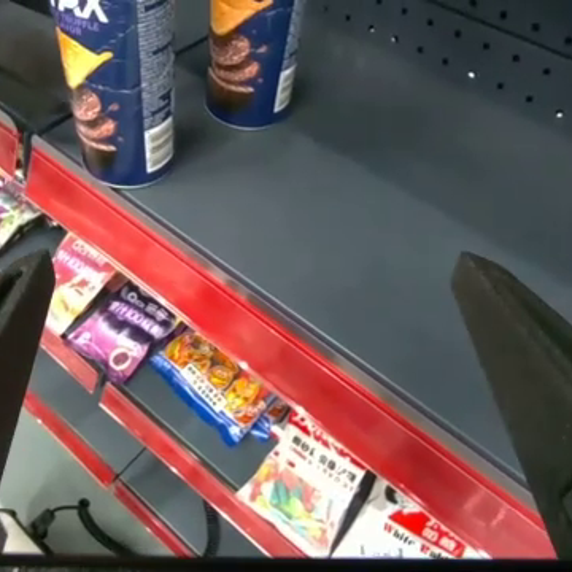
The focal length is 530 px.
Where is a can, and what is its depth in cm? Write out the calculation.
Location: (270, 61)
Opposite edges: (211, 61), (296, 65)
Size in pixels = sqrt((296 - 211)**2 + (65 - 61)**2) = 85 px
Physical size ~ 5.9 cm
Depth = focal length * physical size / size in pixels = 530 * 5.9 / 85 = 36.8 cm
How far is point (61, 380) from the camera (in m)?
1.119
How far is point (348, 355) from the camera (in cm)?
28.5
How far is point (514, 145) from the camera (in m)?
0.398
